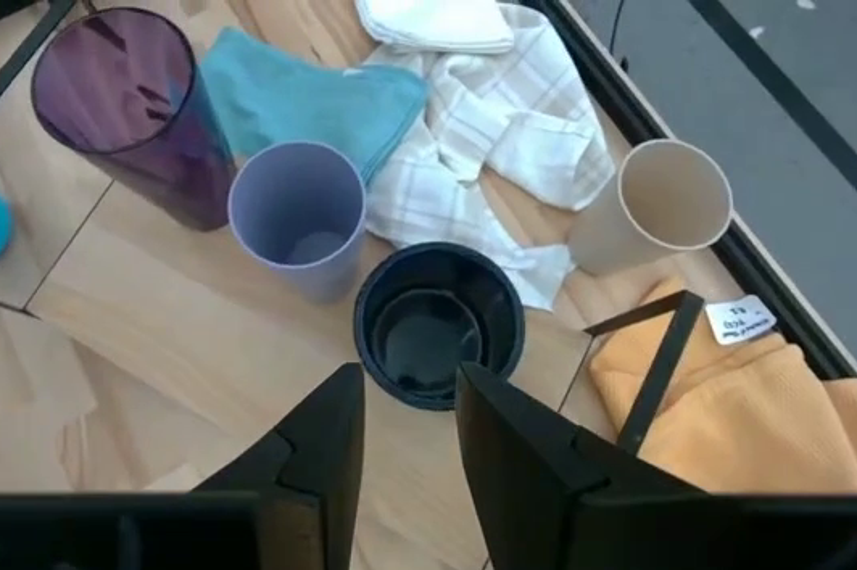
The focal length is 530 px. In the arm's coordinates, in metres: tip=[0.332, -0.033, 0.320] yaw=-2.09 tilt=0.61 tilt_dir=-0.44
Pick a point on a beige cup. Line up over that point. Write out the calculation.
Beige cup: at (659, 211)
Going straight down, the gripper lands at: (404, 416)
Gap right in the picture: about 0.200 m
Gap up in the picture: about 0.154 m
Picture right, in the arm's axes = (cos(yaw), sin(yaw)) = (cos(-2.09), sin(-2.09)) = (-0.496, -0.868)
Picture up, in the arm's axes = (-sin(yaw), cos(yaw)) = (0.868, -0.496)
Move = gap right * picture right + gap up * picture up = 0.200 * (-0.496, -0.868) + 0.154 * (0.868, -0.496) = (0.034, -0.250) m
Target = tip + move = (0.332, -0.033) + (0.034, -0.250) = (0.366, -0.283) m
Length of the move = sqrt(0.034^2 + (-0.250)^2) = 0.252 m
Lined up already (within 0.02 m)? 0.252 >= 0.02, so no
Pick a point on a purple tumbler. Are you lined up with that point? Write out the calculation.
Purple tumbler: at (120, 95)
Going straight down, the gripper lands at: (404, 416)
Gap right in the picture: about -0.178 m
Gap up in the picture: about 0.192 m
Picture right, in the arm's axes = (cos(yaw), sin(yaw)) = (cos(-2.09), sin(-2.09)) = (-0.496, -0.868)
Picture up, in the arm's axes = (-sin(yaw), cos(yaw)) = (0.868, -0.496)
Move = gap right * picture right + gap up * picture up = -0.178 * (-0.496, -0.868) + 0.192 * (0.868, -0.496) = (0.255, 0.059) m
Target = tip + move = (0.332, -0.033) + (0.255, 0.059) = (0.587, 0.026) m
Length of the move = sqrt(0.255^2 + 0.059^2) = 0.262 m
Lined up (within 0.02 m)? 0.262 >= 0.02, so no
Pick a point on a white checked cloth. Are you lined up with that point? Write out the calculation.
White checked cloth: at (509, 119)
Going straight down, the gripper lands at: (404, 416)
Gap right in the picture: about 0.099 m
Gap up in the picture: about 0.263 m
Picture right, in the arm's axes = (cos(yaw), sin(yaw)) = (cos(-2.09), sin(-2.09)) = (-0.496, -0.868)
Picture up, in the arm's axes = (-sin(yaw), cos(yaw)) = (0.868, -0.496)
Move = gap right * picture right + gap up * picture up = 0.099 * (-0.496, -0.868) + 0.263 * (0.868, -0.496) = (0.179, -0.216) m
Target = tip + move = (0.332, -0.033) + (0.179, -0.216) = (0.511, -0.249) m
Length of the move = sqrt(0.179^2 + (-0.216)^2) = 0.281 m
Lined up (within 0.02 m)? 0.281 >= 0.02, so no
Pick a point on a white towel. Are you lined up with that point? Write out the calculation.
White towel: at (424, 26)
Going straight down, the gripper lands at: (404, 416)
Gap right in the picture: about 0.022 m
Gap up in the picture: about 0.338 m
Picture right, in the arm's axes = (cos(yaw), sin(yaw)) = (cos(-2.09), sin(-2.09)) = (-0.496, -0.868)
Picture up, in the arm's axes = (-sin(yaw), cos(yaw)) = (0.868, -0.496)
Move = gap right * picture right + gap up * picture up = 0.022 * (-0.496, -0.868) + 0.338 * (0.868, -0.496) = (0.282, -0.187) m
Target = tip + move = (0.332, -0.033) + (0.282, -0.187) = (0.614, -0.220) m
Length of the move = sqrt(0.282^2 + (-0.187)^2) = 0.338 m
Lined up (within 0.02 m)? 0.338 >= 0.02, so no
